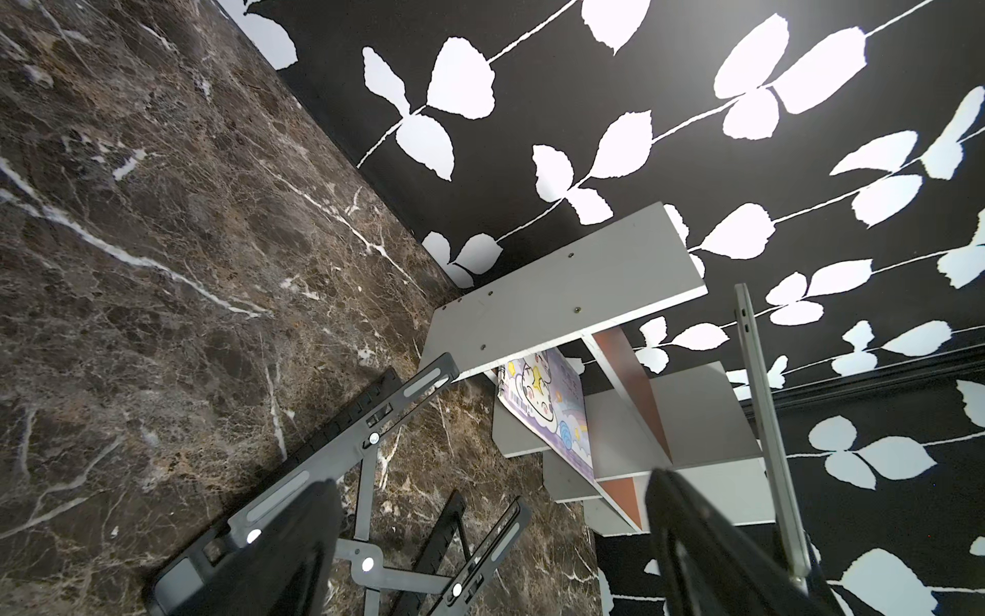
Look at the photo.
- jaw tips to the cartoon cat notebook at <538, 392> forward along the gripper's axis: 32.4 cm.
- required lateral move for the cartoon cat notebook at <538, 392>: Right.
